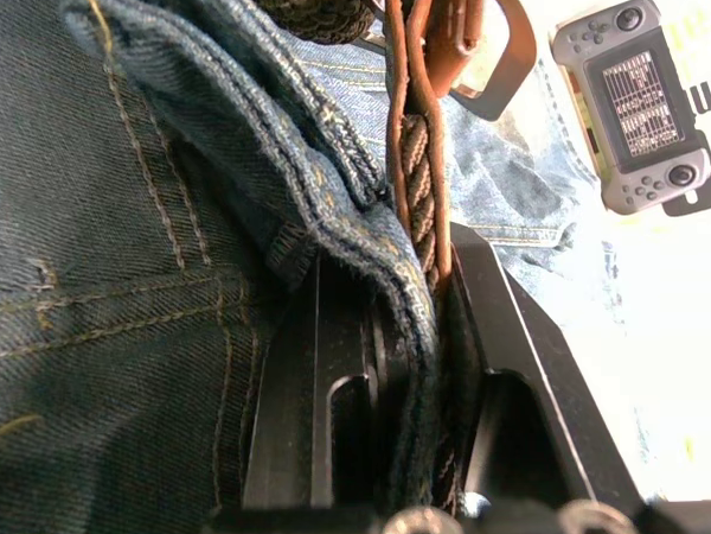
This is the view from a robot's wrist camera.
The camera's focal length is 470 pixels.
Input: From where this photo was taken, how far away is pixel x=248, y=332?
Output: roughly 0.096 m
Input: Does pixel x=482, y=245 lie beyond 0.035 m of the camera? Write 1 for yes and 0 for no.
Output: 1
Input: Distance of pixel x=417, y=89 from the lens?
Output: roughly 0.071 m
Input: In this photo, does pixel x=327, y=138 lie less than 0.05 m from the point the shot was taken from? Write 1 for yes and 0 for no.
Output: 0
Input: Depth estimate for pixel x=341, y=178, please.
Output: roughly 0.071 m
Input: 0.1 m — is pixel x=415, y=324 closer than that to the camera? Write 1 for yes and 0 for no.
Output: 1
Input: Camera distance of pixel x=421, y=191?
Output: roughly 0.069 m
Input: what's the real distance pixel x=248, y=332 to pixel x=341, y=178
Output: roughly 0.041 m
